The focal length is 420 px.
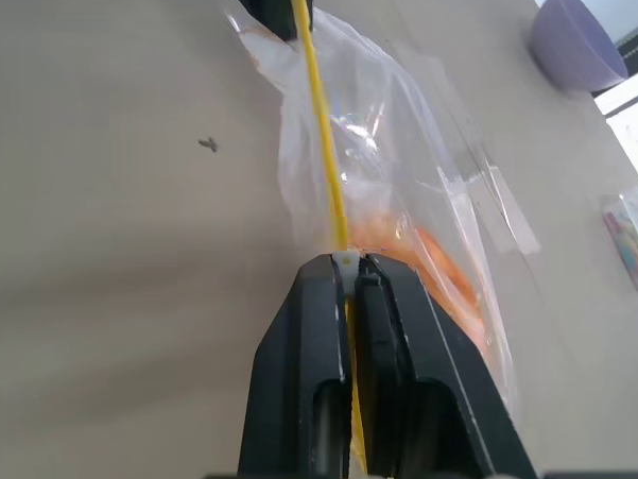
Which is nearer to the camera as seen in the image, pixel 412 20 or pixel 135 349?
pixel 135 349

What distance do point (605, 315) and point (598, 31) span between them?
39.5 centimetres

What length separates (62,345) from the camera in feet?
0.396

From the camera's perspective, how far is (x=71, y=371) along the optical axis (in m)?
0.120

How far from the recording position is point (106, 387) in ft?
0.404

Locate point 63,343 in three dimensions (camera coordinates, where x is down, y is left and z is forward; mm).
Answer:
(31, 76, 121)

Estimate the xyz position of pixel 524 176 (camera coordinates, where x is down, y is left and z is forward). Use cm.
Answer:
(-5.2, -17.3, 35.2)

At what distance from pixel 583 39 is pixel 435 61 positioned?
223 millimetres

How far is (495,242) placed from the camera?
11.09 inches

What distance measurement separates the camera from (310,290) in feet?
0.246

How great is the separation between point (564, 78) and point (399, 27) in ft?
0.885

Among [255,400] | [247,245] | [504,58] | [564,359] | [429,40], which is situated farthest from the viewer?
[504,58]

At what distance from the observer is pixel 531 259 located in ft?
0.994

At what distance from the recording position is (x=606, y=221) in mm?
419

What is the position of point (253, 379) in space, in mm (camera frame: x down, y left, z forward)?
(21, 10, 63)

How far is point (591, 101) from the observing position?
1.834 ft

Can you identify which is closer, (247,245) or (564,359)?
(247,245)

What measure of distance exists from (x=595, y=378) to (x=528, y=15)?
485mm

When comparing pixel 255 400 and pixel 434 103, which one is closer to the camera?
pixel 255 400

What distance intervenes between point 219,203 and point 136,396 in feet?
0.257

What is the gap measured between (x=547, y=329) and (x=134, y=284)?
25.8 cm

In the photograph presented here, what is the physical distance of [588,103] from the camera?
548 millimetres

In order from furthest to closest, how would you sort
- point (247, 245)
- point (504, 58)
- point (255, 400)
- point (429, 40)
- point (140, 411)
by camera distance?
1. point (504, 58)
2. point (429, 40)
3. point (247, 245)
4. point (140, 411)
5. point (255, 400)
